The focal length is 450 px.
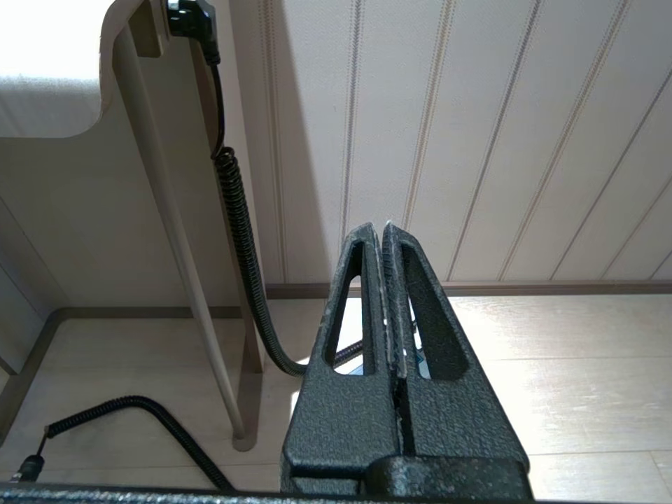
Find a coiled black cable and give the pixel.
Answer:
(241, 231)

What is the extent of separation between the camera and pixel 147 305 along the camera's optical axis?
972mm

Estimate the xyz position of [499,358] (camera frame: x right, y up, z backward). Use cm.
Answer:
(31.3, -20.4, -86.0)

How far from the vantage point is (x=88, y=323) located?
93.2 centimetres

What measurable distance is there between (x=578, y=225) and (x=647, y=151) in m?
0.19

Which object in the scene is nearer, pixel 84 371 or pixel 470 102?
pixel 470 102

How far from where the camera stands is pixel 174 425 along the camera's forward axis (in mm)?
773

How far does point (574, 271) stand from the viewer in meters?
1.03

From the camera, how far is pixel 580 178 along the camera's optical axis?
816 mm

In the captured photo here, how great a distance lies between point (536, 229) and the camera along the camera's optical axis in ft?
2.99

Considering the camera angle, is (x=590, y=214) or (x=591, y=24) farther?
(x=590, y=214)

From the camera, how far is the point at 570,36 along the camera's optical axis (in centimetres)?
61.8

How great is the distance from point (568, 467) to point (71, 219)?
0.93 metres

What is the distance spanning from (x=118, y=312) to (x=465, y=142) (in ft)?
2.53

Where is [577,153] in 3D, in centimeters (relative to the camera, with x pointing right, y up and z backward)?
(41.9, 17.1, -77.3)

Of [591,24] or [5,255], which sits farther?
[5,255]

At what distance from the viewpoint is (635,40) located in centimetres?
62.7

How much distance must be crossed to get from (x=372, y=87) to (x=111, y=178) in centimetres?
43.8
